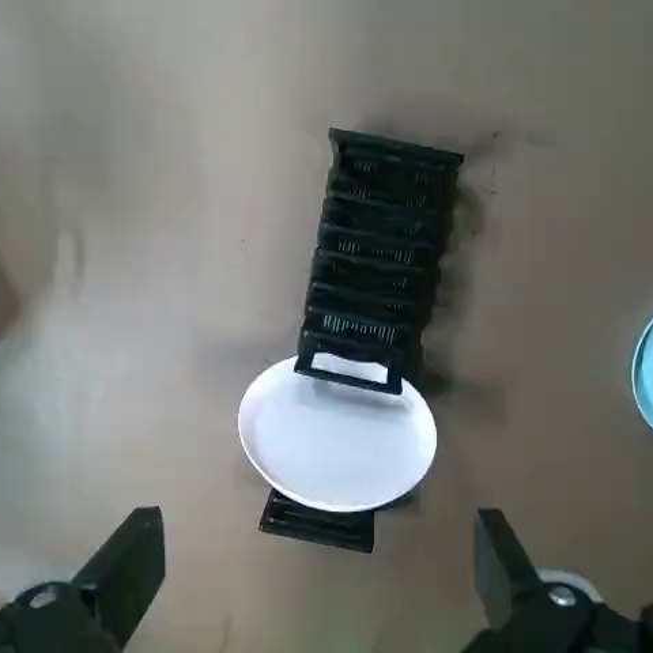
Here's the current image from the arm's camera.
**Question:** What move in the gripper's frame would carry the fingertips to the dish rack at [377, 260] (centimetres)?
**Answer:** right 3.3 cm, up 7.9 cm and forward 37.0 cm

